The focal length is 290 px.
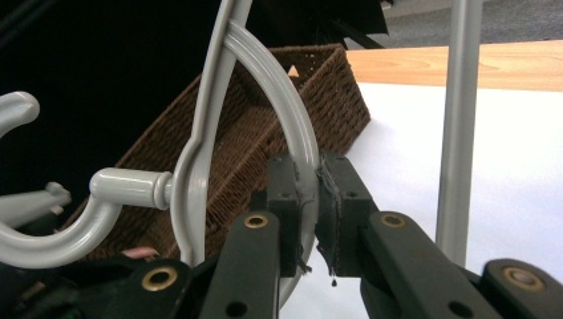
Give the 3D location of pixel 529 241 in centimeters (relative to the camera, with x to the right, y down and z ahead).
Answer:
(19.4, 6.4, 22.3)

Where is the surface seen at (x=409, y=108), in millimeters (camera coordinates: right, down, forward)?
(162, -64, 364)

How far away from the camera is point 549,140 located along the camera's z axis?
0.26 metres

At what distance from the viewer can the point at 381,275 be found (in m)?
0.06

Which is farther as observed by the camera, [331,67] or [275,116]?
[275,116]

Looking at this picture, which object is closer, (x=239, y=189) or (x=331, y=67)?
(x=239, y=189)

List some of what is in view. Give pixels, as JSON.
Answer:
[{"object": "wicker basket", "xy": [266, 126]}, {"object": "hook", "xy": [89, 230]}]

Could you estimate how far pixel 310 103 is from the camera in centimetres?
30.9

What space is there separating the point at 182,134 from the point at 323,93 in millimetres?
285

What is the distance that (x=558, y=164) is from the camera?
0.24 metres

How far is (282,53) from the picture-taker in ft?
1.33

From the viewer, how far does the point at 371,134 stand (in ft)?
1.21

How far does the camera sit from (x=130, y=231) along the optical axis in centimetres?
47.0

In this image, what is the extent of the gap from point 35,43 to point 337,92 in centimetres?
58.7

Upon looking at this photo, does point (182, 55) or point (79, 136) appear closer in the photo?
point (79, 136)

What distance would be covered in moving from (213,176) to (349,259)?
0.44m

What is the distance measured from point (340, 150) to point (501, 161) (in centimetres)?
16.2

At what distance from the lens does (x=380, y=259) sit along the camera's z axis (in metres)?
0.06
